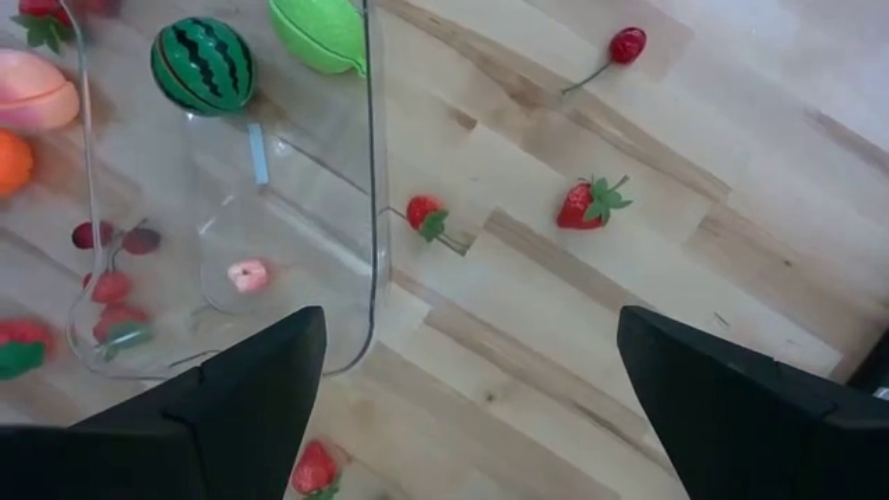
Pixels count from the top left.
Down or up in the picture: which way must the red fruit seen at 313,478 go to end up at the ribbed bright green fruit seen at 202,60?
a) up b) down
a)
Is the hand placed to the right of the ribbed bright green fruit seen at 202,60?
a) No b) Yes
b)
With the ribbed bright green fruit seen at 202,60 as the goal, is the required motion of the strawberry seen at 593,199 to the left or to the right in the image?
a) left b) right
a)
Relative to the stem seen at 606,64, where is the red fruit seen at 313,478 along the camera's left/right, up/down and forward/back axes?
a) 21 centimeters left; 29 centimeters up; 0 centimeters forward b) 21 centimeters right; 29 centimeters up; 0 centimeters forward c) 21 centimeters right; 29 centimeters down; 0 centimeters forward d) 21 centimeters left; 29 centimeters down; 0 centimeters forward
d)
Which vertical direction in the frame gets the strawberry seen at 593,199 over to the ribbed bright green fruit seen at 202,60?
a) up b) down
a)
